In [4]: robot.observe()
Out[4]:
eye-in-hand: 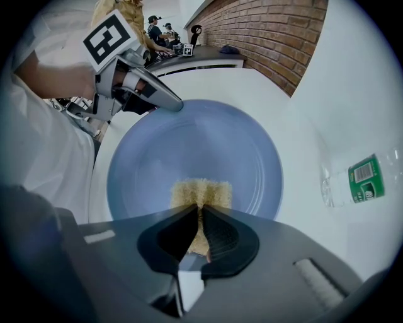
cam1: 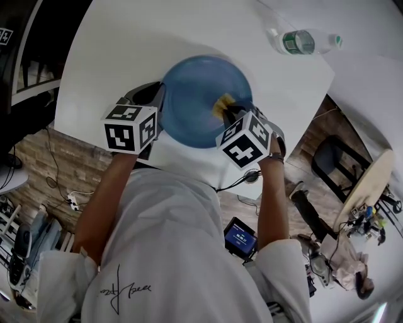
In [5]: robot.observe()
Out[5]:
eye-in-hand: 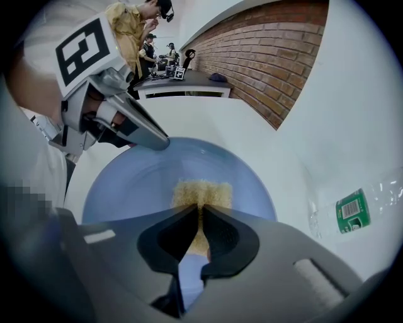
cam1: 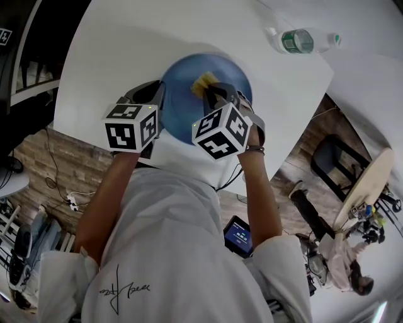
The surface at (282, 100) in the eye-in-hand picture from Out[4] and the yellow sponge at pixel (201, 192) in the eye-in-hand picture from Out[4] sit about 34.2 centimetres from each other.
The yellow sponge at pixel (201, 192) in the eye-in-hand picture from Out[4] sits 11.7 centimetres from the camera.
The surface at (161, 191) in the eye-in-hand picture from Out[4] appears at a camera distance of 13.4 centimetres.
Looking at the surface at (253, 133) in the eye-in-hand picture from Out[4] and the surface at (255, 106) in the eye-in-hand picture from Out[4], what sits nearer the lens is the surface at (253, 133) in the eye-in-hand picture from Out[4].
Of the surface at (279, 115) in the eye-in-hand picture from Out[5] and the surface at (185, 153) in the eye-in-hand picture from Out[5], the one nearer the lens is the surface at (185, 153) in the eye-in-hand picture from Out[5].
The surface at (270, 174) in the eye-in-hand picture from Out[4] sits 10.4 centimetres from the camera.
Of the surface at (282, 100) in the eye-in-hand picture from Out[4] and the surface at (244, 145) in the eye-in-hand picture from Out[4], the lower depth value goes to the surface at (244, 145) in the eye-in-hand picture from Out[4].
